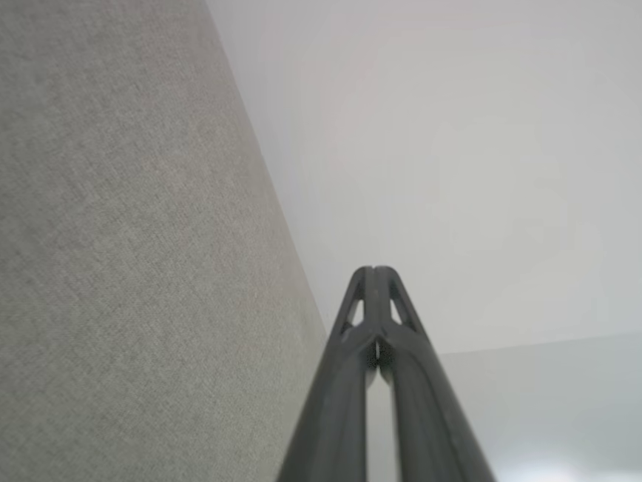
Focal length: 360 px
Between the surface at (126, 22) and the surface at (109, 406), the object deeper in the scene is the surface at (126, 22).
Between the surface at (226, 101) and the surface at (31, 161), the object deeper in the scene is the surface at (226, 101).
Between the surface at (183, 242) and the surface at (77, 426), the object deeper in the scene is the surface at (183, 242).
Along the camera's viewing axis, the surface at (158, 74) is 23.8 centimetres out.
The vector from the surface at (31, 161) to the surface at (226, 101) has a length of 18.8 centimetres.
